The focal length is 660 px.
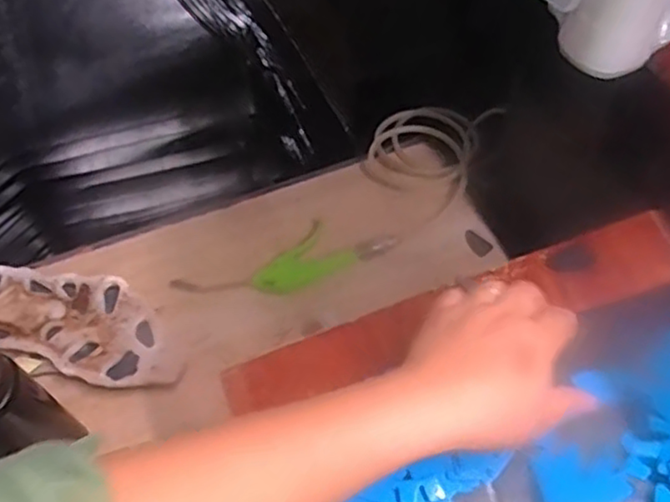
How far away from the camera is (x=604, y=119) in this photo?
1.933 feet

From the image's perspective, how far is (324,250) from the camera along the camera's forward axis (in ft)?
2.740

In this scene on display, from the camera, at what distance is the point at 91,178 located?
1020 mm

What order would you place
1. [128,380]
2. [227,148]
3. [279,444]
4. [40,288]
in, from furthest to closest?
[227,148], [40,288], [128,380], [279,444]

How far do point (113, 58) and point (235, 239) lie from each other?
41.7 cm

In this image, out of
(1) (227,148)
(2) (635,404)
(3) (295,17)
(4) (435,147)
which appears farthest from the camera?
(3) (295,17)

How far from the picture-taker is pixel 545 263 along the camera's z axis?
0.513 metres

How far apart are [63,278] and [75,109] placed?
33.9 centimetres

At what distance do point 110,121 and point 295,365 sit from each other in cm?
70.0

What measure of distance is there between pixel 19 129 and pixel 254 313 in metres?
0.490

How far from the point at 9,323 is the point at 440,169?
22.88 inches

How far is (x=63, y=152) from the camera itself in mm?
996

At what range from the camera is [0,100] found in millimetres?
1045

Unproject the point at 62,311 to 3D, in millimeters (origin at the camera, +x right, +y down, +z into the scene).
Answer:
(-318, 71, 778)

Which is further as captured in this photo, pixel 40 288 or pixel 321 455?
pixel 40 288

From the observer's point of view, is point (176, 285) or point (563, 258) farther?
point (176, 285)

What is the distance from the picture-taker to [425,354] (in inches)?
14.61

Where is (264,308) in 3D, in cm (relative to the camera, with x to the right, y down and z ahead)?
(-8.5, 7.1, 80.8)

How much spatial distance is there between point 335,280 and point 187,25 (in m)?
0.550

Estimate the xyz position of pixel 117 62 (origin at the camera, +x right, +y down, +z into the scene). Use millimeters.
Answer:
(-349, -302, 1066)

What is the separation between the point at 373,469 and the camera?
33.4 centimetres

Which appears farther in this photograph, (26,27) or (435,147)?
(26,27)

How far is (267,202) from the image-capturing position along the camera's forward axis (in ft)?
2.990
